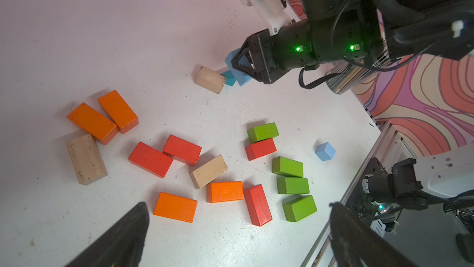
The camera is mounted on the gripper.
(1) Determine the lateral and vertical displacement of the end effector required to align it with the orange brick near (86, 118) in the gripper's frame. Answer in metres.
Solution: Left 0.224 m / down 0.046 m
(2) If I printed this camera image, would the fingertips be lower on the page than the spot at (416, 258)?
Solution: No
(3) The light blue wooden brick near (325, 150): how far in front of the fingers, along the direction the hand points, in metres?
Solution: 0.288 m
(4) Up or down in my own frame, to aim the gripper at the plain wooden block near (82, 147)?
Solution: Down
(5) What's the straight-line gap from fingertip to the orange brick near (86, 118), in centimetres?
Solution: 28.7 cm
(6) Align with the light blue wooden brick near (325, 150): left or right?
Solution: Right
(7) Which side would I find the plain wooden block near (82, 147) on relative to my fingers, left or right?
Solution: Left
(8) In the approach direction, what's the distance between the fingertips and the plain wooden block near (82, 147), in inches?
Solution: 5.6 in
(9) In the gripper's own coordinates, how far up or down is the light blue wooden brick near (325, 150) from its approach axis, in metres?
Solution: Down 0.196 m
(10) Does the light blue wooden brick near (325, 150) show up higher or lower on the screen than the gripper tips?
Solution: Higher
